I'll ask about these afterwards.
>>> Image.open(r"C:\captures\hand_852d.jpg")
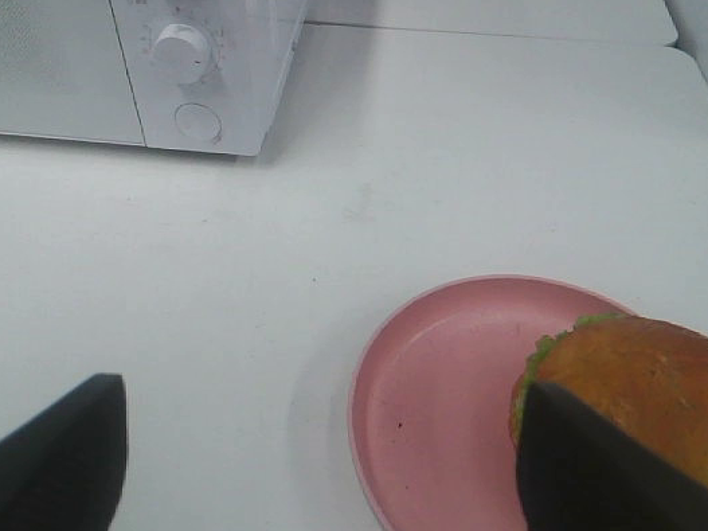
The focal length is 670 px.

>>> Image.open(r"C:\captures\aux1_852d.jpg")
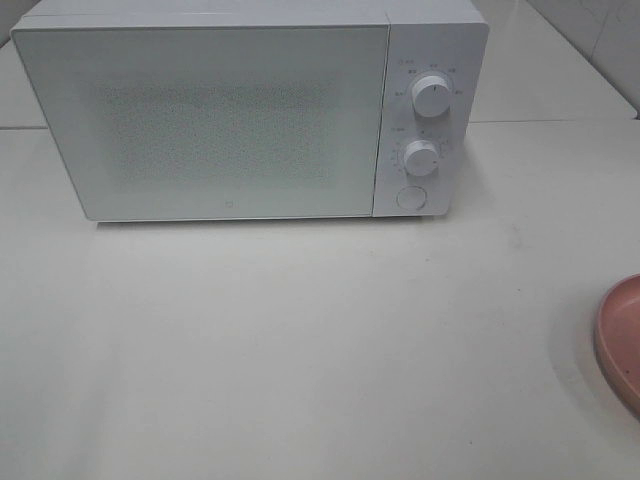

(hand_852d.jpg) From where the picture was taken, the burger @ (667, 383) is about 300 mm away.
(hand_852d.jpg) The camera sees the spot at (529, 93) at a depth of 616 mm.
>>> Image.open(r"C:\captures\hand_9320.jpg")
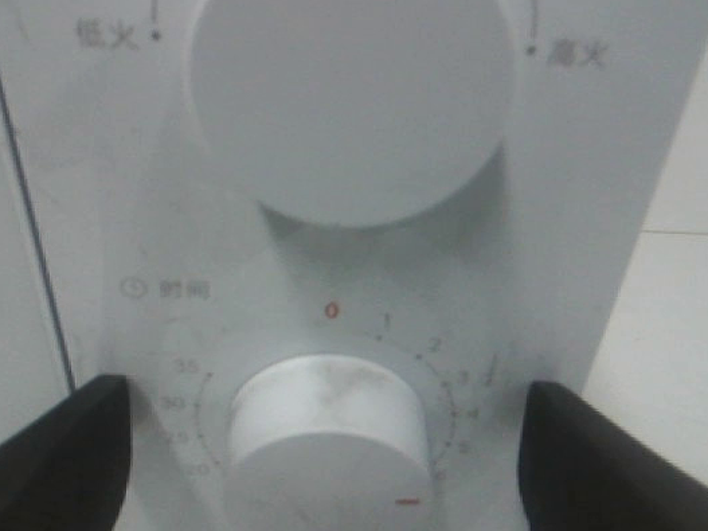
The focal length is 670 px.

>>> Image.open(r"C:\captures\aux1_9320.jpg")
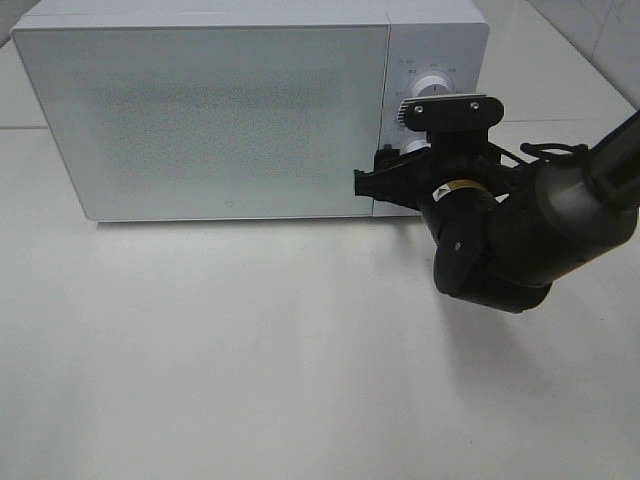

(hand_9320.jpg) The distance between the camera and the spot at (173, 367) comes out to 117 mm.
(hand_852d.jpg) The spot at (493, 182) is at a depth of 535 mm.
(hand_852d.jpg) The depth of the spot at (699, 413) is 293 mm.
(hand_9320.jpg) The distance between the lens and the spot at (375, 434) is 109 mm.
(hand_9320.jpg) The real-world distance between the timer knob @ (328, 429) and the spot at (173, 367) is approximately 30 mm.
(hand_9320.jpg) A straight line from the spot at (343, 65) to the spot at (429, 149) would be 14 mm long.
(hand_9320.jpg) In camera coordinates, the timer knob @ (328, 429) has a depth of 107 mm.
